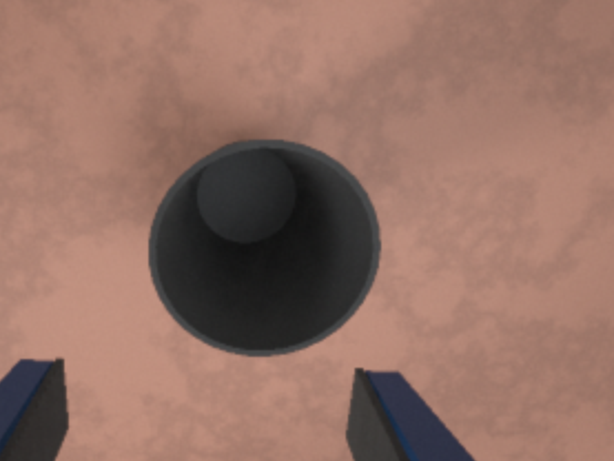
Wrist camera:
dist the cup @ (264, 247) to pixel (446, 45) - 14.5 centimetres
dist pixel (96, 74) to pixel (435, 258) - 22.9 centimetres
dist pixel (329, 205) to pixel (586, 145) - 16.9 centimetres
